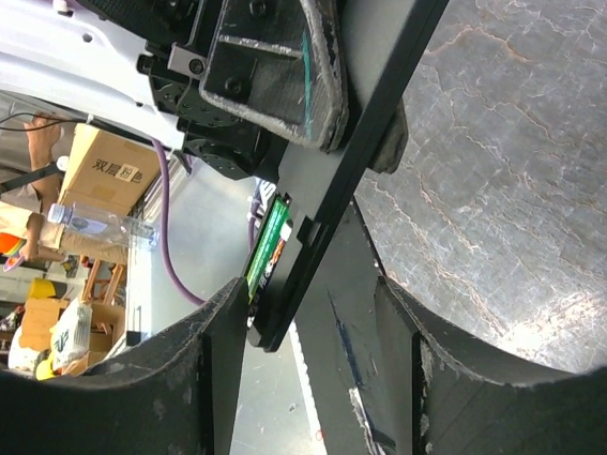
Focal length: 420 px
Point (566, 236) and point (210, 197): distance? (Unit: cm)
52.9cm
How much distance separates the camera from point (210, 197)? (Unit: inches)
26.6in
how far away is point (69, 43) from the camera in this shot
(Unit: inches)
11.3in
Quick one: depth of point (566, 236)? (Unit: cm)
25.0cm
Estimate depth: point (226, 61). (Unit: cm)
16.0cm
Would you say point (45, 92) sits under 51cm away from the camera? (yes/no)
Yes
